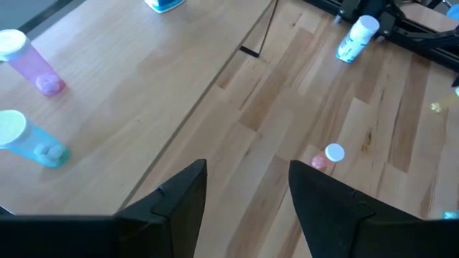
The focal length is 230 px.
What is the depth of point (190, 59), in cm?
26.9
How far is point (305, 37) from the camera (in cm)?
50.8
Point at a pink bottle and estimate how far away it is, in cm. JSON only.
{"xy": [19, 54], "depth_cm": 18.2}
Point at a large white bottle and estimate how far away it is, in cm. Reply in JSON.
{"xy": [366, 27], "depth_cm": 42.4}
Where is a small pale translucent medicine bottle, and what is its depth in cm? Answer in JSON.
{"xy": [24, 139], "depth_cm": 15.8}
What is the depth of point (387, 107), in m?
0.46
